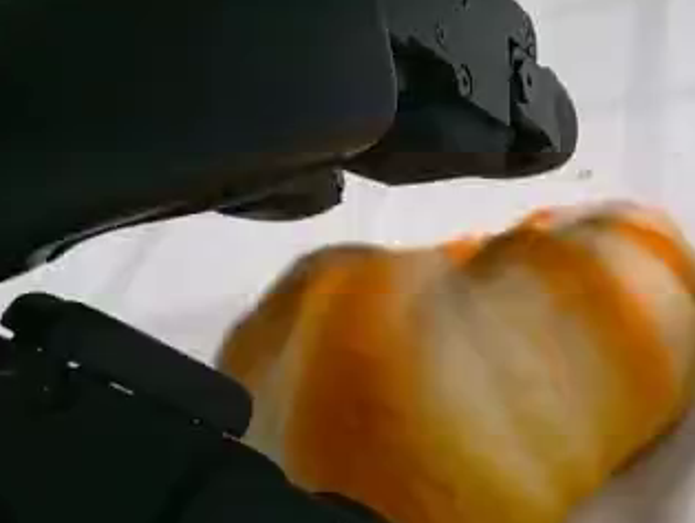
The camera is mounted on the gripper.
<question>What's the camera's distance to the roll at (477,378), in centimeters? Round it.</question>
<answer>13</answer>
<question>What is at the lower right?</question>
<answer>It looks like a golden-brown bread roll or pastry.</answer>
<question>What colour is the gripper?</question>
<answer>Black</answer>
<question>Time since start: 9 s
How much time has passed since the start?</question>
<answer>9 seconds</answer>
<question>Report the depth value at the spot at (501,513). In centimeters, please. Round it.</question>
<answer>13</answer>
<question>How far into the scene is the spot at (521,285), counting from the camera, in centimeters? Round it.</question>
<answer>14</answer>
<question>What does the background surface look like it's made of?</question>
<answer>Unclear; it's just pale and smooth</answer>
